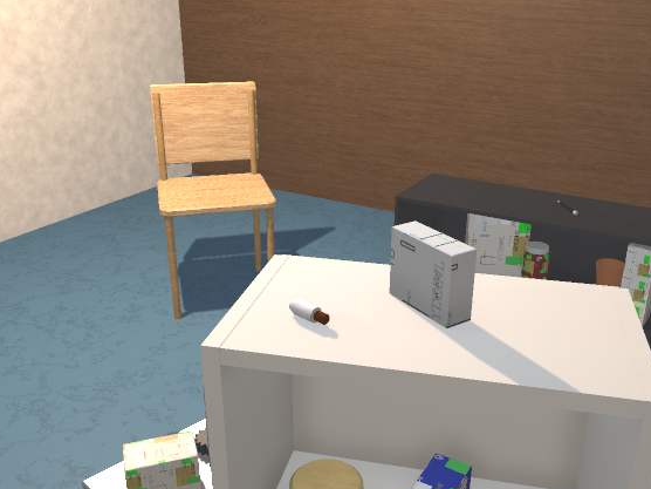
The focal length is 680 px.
Question: From this vantage point, how far off is the box at pixel column 163, row 481 in cm?
Answer: 76.4 centimeters

Question: Depth reading at the plug at pixel column 308, row 312 in cm?
Answer: 62.9 centimeters

Question: Let me check the distance from the box at pixel column 163, row 481 to the plug at pixel column 308, row 312. [cm]
Answer: 29.1 centimeters

